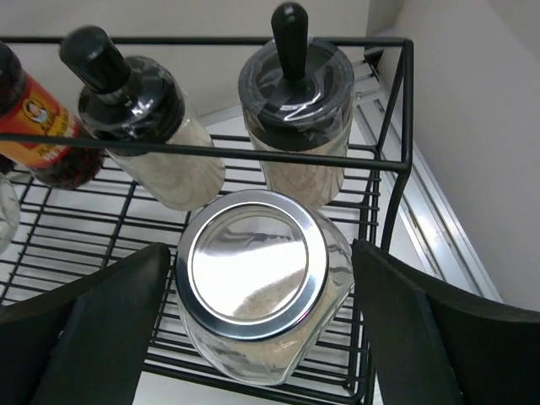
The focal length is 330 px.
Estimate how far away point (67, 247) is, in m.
0.438
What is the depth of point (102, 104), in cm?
18.2
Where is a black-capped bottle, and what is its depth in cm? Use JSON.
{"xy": [132, 101], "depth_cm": 17.9}
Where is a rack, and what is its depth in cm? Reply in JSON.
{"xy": [72, 235], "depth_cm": 44.4}
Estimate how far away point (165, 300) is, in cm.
38.5
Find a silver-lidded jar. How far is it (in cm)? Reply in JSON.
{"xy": [265, 278], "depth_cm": 14.4}
